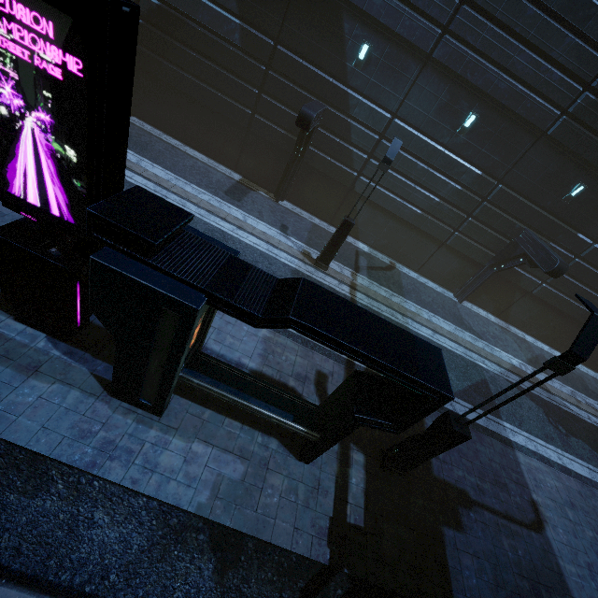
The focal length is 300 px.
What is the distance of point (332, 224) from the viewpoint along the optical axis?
17.3m

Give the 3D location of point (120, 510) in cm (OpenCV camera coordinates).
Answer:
(-316, 374, 529)

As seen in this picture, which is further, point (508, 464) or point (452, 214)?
point (452, 214)

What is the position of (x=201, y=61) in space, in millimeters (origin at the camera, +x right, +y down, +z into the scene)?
(-4442, -10817, 13602)

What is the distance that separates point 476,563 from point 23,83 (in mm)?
12111

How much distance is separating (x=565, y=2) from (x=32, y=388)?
19.5m

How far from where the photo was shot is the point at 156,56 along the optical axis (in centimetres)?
1386

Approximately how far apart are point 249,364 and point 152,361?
127 inches

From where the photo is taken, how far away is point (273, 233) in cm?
1362

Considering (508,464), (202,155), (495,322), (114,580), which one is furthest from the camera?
(495,322)

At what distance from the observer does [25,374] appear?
5.69m

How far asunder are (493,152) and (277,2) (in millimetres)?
11318

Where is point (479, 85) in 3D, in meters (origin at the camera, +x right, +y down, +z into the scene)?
(7.45, -8.80, 12.33)

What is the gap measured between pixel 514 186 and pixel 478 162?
85.8 inches

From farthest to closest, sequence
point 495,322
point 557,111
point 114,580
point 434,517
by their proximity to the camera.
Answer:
point 495,322 → point 557,111 → point 434,517 → point 114,580

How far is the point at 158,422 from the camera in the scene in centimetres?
612

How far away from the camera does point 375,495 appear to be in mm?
7086

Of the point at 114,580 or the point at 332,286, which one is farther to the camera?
the point at 332,286

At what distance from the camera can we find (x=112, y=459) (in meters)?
5.38

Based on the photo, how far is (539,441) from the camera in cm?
1154

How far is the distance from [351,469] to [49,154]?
27.5 feet

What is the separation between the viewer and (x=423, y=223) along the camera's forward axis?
16000 millimetres

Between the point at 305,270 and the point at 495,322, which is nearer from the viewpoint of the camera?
the point at 305,270
